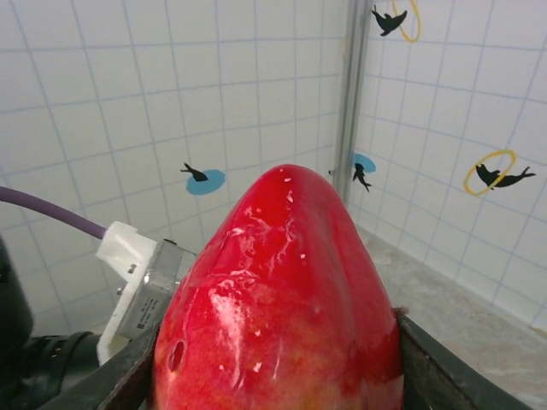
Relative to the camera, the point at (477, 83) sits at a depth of 57.3cm.
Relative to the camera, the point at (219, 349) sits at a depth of 6.3cm.
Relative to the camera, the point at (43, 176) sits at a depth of 49.3cm.
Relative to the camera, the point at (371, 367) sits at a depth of 7.1cm.
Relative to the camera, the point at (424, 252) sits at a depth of 76.2cm.
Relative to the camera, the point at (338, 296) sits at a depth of 7.1cm.
